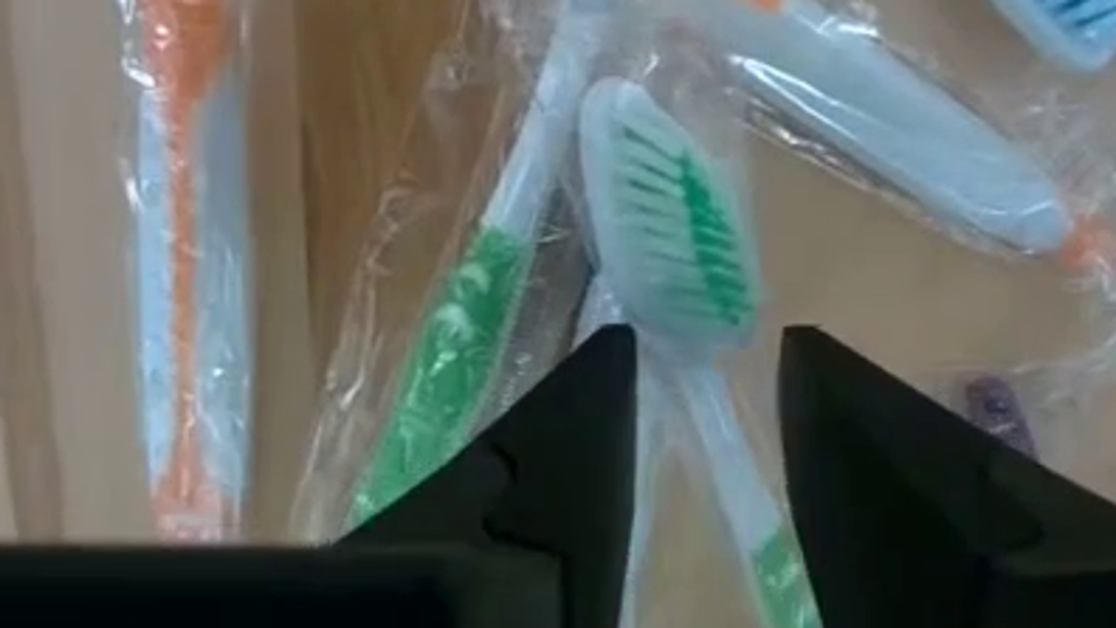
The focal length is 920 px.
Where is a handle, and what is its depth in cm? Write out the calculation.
Position in the image: (457, 353)
Edges: (407, 368), (483, 398)
Span in pixels = sqrt((483 - 407)^2 + (398 - 368)^2) = 82 px
True span: about 1.1 cm
Distance from the camera = focal length * true span / span in pixels = 920 * 1.1 / 82 = 12.3 cm
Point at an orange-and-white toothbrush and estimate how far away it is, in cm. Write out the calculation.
Position in the image: (193, 260)
Edges: (139, 119), (243, 116)
Span in pixels = sqrt((243 - 139)^2 + (119 - 116)^2) = 104 px
True span: about 1.2 cm
Distance from the camera = focal length * true span / span in pixels = 920 * 1.2 / 104 = 10.6 cm
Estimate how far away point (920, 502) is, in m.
0.066
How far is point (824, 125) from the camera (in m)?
0.119
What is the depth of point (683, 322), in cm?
10.2
